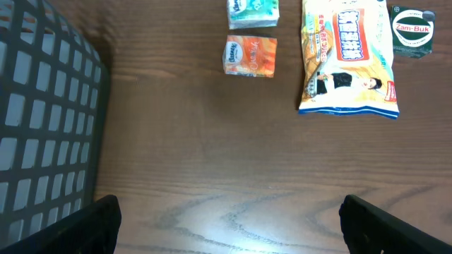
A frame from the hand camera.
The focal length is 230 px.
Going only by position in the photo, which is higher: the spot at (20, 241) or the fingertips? the fingertips
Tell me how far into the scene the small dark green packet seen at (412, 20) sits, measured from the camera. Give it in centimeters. 32.2
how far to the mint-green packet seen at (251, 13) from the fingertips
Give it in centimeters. 30.8
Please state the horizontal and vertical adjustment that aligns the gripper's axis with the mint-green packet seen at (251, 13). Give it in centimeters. 3.4 right and 7.4 up
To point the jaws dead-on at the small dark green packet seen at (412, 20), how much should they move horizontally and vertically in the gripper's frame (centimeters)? 26.1 right and 6.6 up
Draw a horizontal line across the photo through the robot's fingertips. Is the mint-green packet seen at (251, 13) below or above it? above
